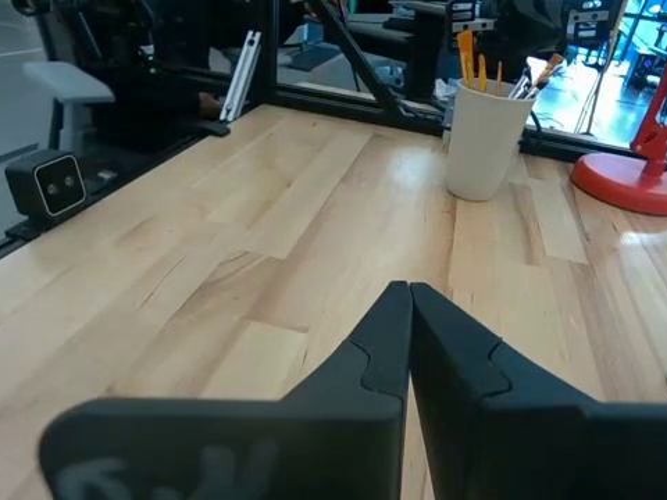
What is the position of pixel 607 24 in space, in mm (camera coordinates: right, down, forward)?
(301, -248, 468)

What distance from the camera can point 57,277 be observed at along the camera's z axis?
34.5cm

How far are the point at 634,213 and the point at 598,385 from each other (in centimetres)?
33.8

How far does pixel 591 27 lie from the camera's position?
473mm

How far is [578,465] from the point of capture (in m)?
0.035

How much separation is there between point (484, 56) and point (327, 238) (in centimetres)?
27.2

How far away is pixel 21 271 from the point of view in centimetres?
34.8

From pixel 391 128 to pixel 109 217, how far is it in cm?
44.5

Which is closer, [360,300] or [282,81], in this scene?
[360,300]

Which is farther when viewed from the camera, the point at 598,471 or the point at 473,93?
the point at 473,93

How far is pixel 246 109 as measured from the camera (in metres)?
0.720

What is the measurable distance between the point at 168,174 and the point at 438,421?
480 mm

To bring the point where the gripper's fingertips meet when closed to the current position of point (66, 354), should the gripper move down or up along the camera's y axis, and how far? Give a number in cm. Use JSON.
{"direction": "down", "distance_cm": 4.4}

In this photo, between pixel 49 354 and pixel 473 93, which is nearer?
pixel 49 354

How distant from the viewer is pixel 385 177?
0.547 m

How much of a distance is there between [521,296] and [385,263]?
0.119m

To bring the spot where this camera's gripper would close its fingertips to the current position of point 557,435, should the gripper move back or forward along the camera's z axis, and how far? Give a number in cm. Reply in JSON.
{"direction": "back", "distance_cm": 7.0}

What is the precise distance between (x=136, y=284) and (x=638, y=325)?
39.5 centimetres

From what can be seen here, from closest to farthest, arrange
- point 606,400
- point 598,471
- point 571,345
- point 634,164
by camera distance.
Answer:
point 598,471 → point 606,400 → point 571,345 → point 634,164

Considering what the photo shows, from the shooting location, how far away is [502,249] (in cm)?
43.1

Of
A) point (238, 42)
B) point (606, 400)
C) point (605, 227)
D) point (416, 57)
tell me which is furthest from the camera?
point (416, 57)

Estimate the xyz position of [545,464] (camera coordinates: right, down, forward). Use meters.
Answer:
(0.020, 0.020, 0.041)

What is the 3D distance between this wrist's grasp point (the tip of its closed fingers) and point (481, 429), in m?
0.051

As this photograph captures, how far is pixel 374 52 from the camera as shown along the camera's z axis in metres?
1.223

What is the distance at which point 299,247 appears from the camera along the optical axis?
0.402 meters

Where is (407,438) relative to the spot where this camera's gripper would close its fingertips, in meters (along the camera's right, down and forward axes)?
(0.022, 0.086, 0.141)

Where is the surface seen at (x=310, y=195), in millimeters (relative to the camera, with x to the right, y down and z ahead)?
(-24, -59, 490)
